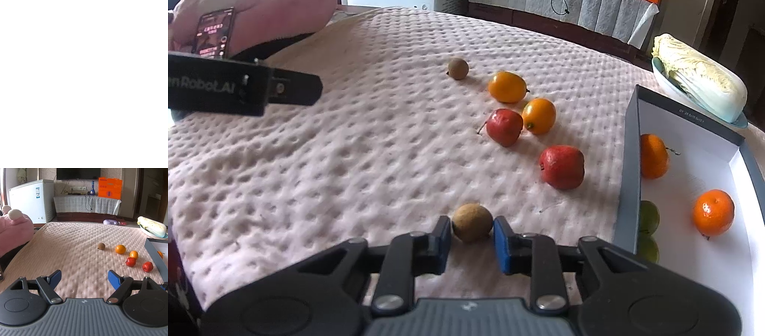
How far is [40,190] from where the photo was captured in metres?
1.242

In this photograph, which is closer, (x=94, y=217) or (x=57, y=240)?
(x=57, y=240)

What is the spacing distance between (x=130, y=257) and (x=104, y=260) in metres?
0.083

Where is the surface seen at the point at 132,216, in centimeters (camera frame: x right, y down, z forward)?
(115.7, -82.7, 196.7)

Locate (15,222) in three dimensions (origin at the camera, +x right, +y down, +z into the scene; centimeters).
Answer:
(-25.2, -10.5, 27.7)

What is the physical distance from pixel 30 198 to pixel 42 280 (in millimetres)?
1797

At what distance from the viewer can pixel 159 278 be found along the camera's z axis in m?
0.229

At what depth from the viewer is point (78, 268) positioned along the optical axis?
0.271m

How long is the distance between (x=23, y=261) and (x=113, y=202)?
65.79 inches

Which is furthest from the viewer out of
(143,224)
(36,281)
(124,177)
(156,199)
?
(156,199)

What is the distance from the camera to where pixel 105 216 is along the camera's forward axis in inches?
66.21

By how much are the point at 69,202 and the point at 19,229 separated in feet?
5.021

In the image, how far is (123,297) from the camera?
0.062 metres

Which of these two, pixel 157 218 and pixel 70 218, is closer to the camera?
pixel 70 218

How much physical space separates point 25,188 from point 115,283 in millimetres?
1900

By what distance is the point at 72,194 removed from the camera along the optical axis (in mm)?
1696

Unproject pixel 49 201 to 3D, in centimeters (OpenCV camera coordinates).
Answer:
(-66.5, -95.8, 157.4)

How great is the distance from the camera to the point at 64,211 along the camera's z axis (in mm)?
1709

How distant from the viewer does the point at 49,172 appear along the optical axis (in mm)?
1488

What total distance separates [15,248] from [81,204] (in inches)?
61.61

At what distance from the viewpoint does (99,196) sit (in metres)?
1.500

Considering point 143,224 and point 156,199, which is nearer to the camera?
point 143,224

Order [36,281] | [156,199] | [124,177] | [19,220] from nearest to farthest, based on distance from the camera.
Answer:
1. [36,281]
2. [19,220]
3. [124,177]
4. [156,199]
